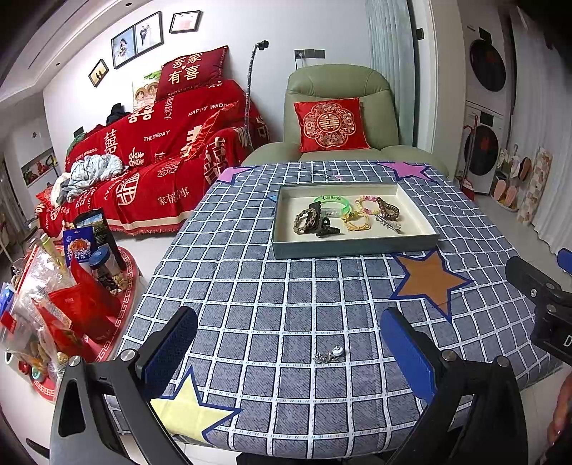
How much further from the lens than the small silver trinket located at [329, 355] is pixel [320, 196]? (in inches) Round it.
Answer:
approx. 10 in
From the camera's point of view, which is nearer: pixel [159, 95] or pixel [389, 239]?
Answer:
pixel [389, 239]
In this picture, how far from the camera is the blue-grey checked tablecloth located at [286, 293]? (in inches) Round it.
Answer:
approx. 12 in
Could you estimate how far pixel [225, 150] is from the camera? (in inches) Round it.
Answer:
approx. 41 in
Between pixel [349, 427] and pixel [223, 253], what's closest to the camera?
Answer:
pixel [349, 427]
